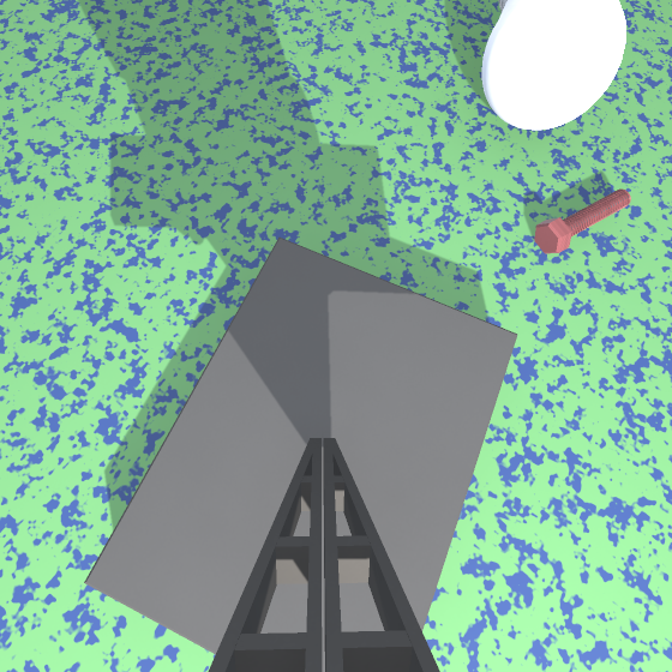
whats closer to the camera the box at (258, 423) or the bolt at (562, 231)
the box
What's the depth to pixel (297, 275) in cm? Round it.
14 centimetres
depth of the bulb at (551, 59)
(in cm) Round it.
15 centimetres
